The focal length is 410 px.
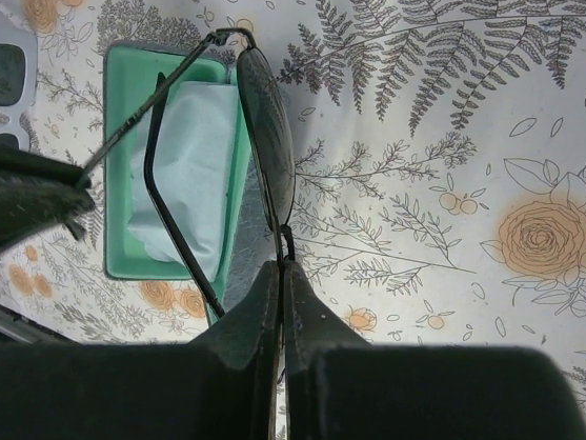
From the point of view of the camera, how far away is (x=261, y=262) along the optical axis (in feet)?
0.773

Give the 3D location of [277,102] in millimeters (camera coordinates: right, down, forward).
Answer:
(-6, -41, 143)

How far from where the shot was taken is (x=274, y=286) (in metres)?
0.114

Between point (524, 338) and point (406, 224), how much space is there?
0.294ft

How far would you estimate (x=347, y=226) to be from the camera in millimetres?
252

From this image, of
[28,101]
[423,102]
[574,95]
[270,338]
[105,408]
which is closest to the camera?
[105,408]

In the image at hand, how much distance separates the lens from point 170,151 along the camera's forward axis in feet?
0.839

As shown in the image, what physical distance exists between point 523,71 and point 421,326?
0.151 m

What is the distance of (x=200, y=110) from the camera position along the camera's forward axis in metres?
0.241

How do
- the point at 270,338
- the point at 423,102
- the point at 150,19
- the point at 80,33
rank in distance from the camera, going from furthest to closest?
the point at 80,33, the point at 150,19, the point at 423,102, the point at 270,338

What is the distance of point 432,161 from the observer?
216 millimetres

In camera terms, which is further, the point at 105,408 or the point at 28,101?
the point at 28,101

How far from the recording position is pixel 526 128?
0.632 ft

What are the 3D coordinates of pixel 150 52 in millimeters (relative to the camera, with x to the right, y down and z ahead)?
(-77, -90, 219)

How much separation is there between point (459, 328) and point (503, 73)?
143mm

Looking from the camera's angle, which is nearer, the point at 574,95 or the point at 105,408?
the point at 105,408

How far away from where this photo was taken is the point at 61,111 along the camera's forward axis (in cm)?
32.7

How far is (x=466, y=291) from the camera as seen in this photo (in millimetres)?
234

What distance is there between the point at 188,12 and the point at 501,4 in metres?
0.171

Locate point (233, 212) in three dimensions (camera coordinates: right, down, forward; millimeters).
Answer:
(-40, -5, 273)

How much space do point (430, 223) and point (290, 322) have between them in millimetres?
161

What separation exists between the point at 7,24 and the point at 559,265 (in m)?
0.393
